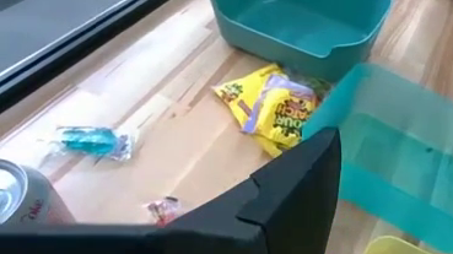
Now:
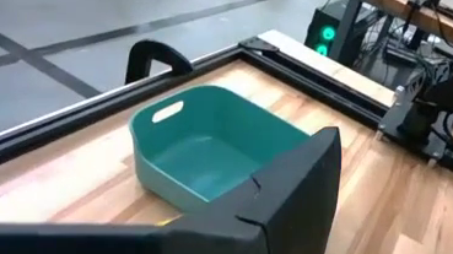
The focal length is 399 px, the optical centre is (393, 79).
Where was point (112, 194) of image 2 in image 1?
[208, 53]
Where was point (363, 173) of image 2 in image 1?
[422, 16]
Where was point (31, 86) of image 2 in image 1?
out of view
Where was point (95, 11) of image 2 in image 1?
out of view
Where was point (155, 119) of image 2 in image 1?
out of view
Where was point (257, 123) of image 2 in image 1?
out of view
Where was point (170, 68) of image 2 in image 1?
out of view
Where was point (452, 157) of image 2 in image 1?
out of view
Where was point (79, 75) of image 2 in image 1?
out of view
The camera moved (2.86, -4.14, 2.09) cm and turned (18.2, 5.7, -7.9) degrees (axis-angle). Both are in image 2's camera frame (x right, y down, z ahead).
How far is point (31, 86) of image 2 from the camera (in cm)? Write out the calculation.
Match in image 1: out of view, so can't triangulate
Depth by eye ≈ 165.8 cm
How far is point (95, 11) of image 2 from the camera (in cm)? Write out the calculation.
Match in image 1: out of view, so can't triangulate
Depth by eye ≈ 235.1 cm
